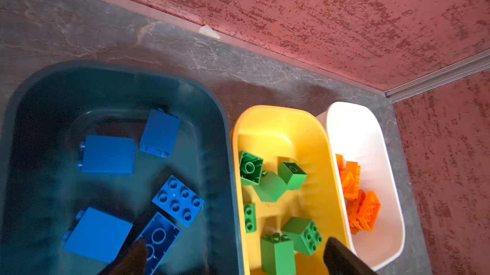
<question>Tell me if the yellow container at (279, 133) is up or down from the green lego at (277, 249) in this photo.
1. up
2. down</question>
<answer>1.</answer>
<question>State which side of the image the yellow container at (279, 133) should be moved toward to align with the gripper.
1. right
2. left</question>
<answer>2.</answer>
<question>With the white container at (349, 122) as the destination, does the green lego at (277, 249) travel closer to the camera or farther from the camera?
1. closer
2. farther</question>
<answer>2.</answer>
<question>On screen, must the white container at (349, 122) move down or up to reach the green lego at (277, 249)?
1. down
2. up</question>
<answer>1.</answer>
